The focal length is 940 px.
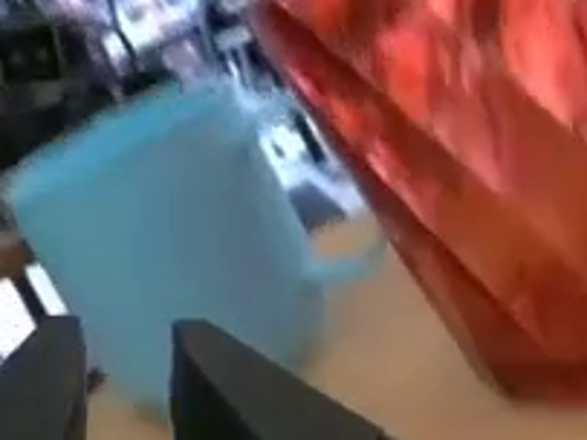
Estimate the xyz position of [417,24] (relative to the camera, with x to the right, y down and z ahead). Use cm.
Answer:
(2.3, -3.9, 19.9)

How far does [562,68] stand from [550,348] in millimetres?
61

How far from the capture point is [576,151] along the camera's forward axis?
206mm

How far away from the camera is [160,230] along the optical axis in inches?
10.92

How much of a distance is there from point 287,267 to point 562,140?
0.115 metres

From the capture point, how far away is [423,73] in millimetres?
202

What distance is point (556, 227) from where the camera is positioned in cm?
21.1

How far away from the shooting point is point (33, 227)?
0.285m

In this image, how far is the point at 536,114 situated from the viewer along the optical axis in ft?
0.667

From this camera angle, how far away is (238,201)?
28.8 cm

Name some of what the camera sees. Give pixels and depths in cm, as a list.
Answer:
- red tumbler (513,114): 20.3 cm

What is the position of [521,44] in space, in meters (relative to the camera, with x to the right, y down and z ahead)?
(0.043, -0.034, 0.199)

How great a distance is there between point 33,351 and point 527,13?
0.452 feet

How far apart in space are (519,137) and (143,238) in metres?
0.116

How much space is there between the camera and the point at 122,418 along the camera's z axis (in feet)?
1.027
